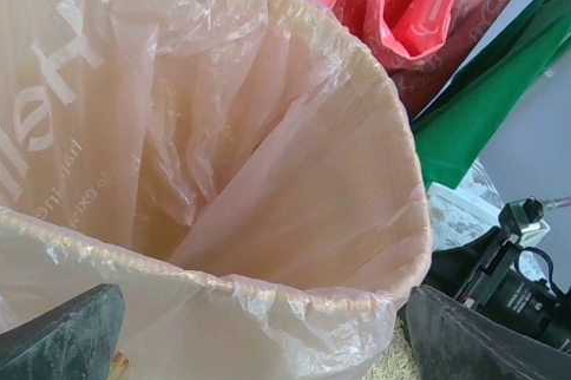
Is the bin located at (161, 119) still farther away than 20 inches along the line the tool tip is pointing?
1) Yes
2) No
2) No
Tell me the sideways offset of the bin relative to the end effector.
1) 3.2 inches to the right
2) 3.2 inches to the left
2) 3.2 inches to the left
